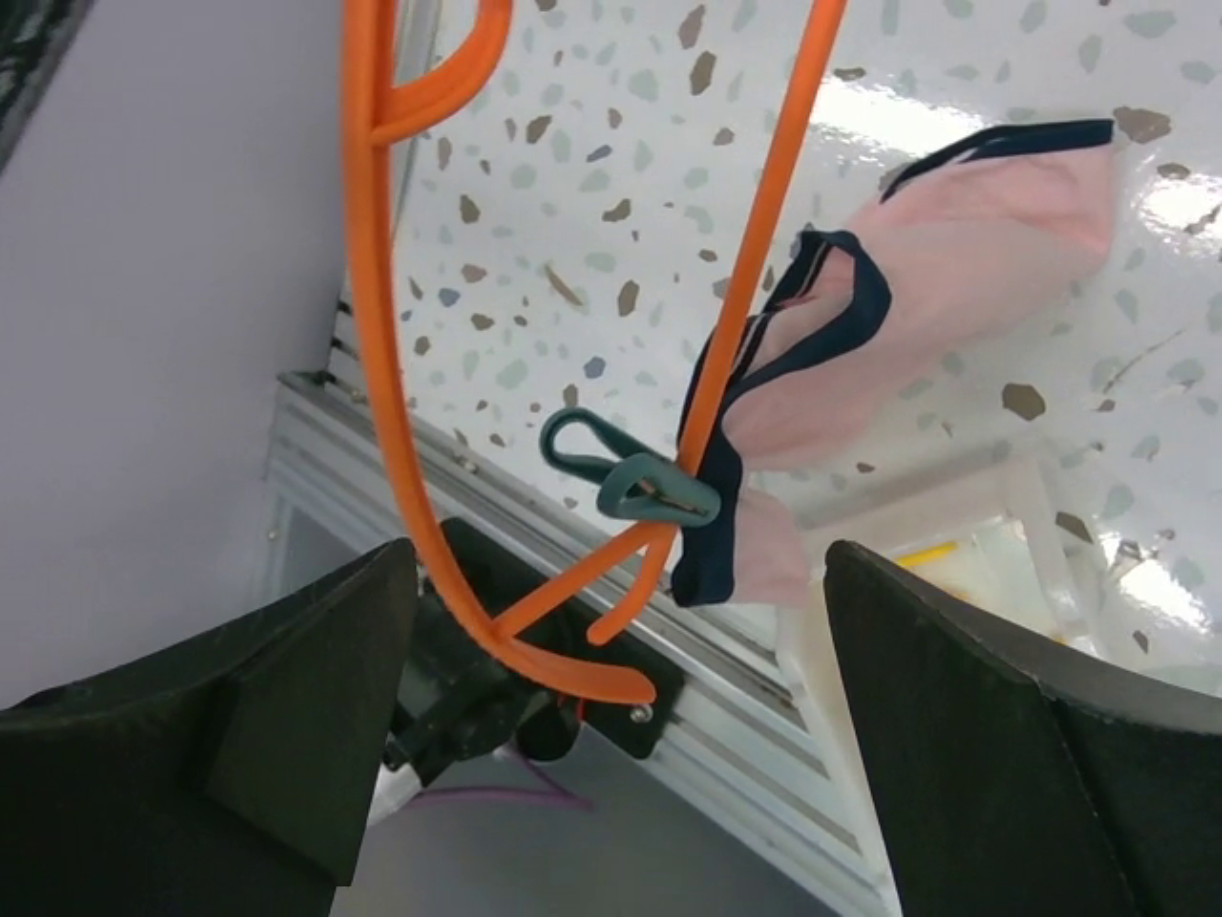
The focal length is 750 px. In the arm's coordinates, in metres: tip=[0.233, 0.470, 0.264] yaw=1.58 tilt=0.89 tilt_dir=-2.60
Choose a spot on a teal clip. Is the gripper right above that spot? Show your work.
Teal clip: pixel (631, 478)
Going straight down, the gripper lands at: (901, 443)
Error right in the picture ≈ -0.016 m
Error up in the picture ≈ 0.011 m, after correcting for the viewing angle (in raw pixels, the point is below the landing spot)
Picture right, in the arm's axes = (cos(yaw), sin(yaw)) = (cos(1.58), sin(1.58)) = (-0.009, 1.000)
Picture up, in the arm's axes = (-sin(yaw), cos(yaw)) = (-1.000, -0.009)
Move = error right · picture right + error up · picture up = -0.016 · (-0.009, 1.000) + 0.011 · (-1.000, -0.009) = (-0.011, -0.016) m
Goal = tip + move = (0.233, 0.470) + (-0.011, -0.016) = (0.222, 0.454) m
Length of the move = √((-0.011)² + (-0.016)²) = 0.019 m
Lined up (within 0.02 m)? 0.019 < 0.02, so yes
